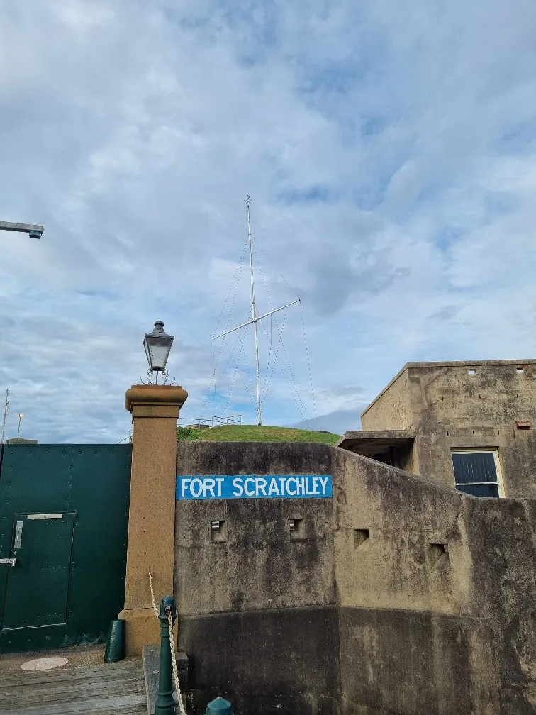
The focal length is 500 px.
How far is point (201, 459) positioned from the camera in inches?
313

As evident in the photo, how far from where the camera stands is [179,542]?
755 centimetres

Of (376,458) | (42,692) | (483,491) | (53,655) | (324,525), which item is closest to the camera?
(42,692)

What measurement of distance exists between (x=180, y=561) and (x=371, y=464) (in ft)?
11.4

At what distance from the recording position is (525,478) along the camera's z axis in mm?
11227

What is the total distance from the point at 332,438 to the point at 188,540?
21337mm

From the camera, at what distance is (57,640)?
720 centimetres

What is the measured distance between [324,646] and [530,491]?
20.2 feet

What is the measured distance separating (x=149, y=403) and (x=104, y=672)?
11.7 feet

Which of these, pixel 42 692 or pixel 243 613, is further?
pixel 243 613

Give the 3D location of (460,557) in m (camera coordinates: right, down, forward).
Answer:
(2.99, 3.11, 7.71)

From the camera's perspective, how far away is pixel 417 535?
26.4 feet

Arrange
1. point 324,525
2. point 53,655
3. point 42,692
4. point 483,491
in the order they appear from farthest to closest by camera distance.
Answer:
point 483,491 > point 324,525 > point 53,655 > point 42,692

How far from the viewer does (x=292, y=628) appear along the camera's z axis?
7871mm

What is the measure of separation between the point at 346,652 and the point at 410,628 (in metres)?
1.15

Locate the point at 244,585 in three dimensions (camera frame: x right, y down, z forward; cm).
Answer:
(-36, 356, 777)

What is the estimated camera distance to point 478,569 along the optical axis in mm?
7594

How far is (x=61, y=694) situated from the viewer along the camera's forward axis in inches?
225

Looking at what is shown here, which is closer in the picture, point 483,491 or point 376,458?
point 483,491

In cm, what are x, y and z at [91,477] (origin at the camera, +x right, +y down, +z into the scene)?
(-276, 189, 780)

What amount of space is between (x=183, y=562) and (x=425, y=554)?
3.83 m

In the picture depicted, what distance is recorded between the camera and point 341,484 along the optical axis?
861 cm

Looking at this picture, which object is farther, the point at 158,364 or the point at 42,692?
the point at 158,364
